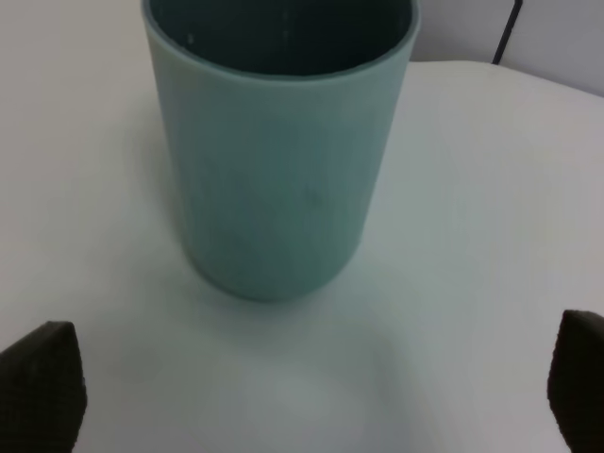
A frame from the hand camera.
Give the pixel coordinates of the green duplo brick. Not in view.
What depth would a depth sensor at the camera report for point column 192, row 151 (millimetres)? A rough figure will do. 153
Give an estimate of the distance between point column 461, row 229 and point column 440, row 275. Report lengths in millimetres. A rough figure will do. 29
Measure the straight-line distance from the teal cup seen at column 279, row 151 to point column 118, row 375. Report lengths in millimetres. A rough figure will do. 91
